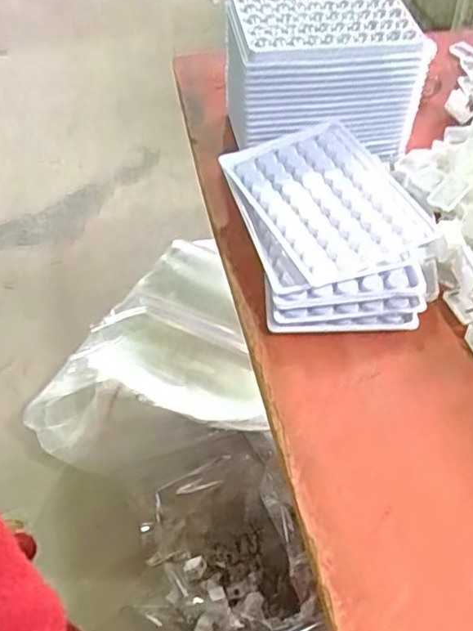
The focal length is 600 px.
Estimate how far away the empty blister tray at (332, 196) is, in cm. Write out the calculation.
Edges: (286, 135), (381, 268)
Physical span ≈ 10.8 cm
Span in the image = √((381 - 286)² + (268 - 135)²) = 163 px
Distance = focal length × physical span / span in the image = 600 × 10.8 / 163 = 39.8 cm
